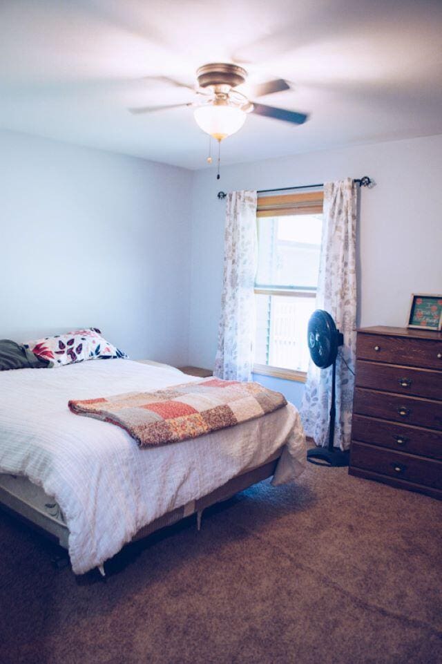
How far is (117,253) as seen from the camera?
440 centimetres

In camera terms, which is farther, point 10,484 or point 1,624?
point 10,484

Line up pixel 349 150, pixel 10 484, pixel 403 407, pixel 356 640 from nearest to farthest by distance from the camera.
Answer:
pixel 356 640 < pixel 10 484 < pixel 403 407 < pixel 349 150

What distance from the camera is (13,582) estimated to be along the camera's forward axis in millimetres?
2090

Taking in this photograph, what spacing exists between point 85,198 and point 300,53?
8.07ft

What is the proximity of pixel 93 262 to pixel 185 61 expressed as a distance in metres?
2.25

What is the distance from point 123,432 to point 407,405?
189 cm

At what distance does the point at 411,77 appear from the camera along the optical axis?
238cm

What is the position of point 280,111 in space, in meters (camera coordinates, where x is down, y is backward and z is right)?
(-1.34, -2.96, 0.36)

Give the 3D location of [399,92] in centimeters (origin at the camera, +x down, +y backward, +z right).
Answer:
(-128, -259, 96)

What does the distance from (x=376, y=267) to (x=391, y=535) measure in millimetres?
1978

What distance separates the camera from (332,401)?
3.65 meters

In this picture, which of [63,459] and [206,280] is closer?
[63,459]

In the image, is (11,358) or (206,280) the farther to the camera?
(206,280)

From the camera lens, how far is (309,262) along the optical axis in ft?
14.0

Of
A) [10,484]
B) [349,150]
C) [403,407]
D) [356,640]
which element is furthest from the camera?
[349,150]

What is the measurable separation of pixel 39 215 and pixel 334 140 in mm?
2354

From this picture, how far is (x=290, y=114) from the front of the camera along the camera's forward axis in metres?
2.98

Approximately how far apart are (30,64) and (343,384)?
296cm

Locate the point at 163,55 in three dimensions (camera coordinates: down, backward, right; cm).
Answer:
(-128, -224, -27)

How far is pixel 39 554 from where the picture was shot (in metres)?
2.30

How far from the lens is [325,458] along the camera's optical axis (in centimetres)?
362

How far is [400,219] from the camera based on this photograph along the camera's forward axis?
3.60 metres
